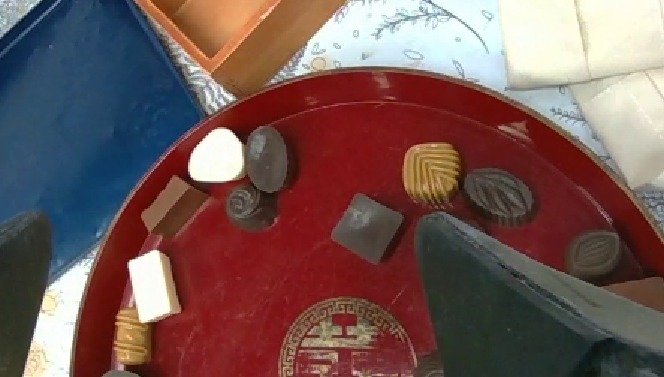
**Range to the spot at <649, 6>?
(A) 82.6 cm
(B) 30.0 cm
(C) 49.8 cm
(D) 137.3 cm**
(B) 30.0 cm

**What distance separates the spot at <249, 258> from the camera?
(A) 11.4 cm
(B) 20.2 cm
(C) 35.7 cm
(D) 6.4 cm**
(C) 35.7 cm

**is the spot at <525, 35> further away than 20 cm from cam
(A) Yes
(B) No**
(A) Yes

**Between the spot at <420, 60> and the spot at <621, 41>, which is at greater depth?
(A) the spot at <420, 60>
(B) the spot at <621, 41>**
(A) the spot at <420, 60>

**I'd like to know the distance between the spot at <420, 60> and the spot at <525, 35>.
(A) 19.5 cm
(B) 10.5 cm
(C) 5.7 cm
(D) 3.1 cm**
(C) 5.7 cm

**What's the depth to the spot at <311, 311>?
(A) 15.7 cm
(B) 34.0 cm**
(B) 34.0 cm

